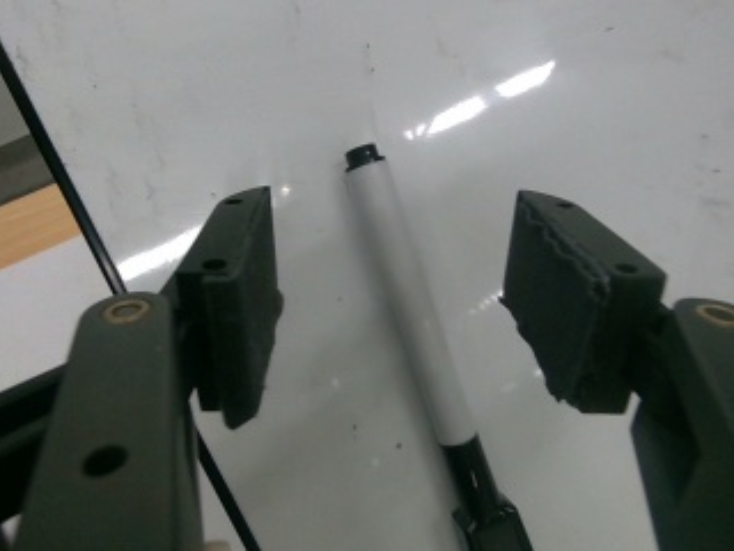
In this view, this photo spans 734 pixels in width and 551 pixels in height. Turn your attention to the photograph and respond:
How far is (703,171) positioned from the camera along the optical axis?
14.3 cm

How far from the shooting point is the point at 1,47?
112mm

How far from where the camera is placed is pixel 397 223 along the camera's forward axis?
4.97 inches

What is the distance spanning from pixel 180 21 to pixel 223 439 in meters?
0.102

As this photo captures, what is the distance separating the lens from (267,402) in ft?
0.407

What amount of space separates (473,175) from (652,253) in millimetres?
57

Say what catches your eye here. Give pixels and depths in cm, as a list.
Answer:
- whiteboard (611,125): 13.8 cm
- marker (414,311): 12.7 cm

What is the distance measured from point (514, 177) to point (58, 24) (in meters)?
0.117

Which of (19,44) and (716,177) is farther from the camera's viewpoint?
(716,177)

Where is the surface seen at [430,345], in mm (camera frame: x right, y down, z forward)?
(16, 18, 128)

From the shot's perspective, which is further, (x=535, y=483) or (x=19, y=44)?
(x=535, y=483)

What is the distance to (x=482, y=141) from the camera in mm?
132

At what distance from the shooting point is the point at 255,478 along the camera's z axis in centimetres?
12.4

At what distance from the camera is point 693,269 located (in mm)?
143

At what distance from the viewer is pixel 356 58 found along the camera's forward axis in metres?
0.126

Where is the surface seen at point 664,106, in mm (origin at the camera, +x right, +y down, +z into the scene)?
(84, -48, 140)

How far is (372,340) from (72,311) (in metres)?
0.224
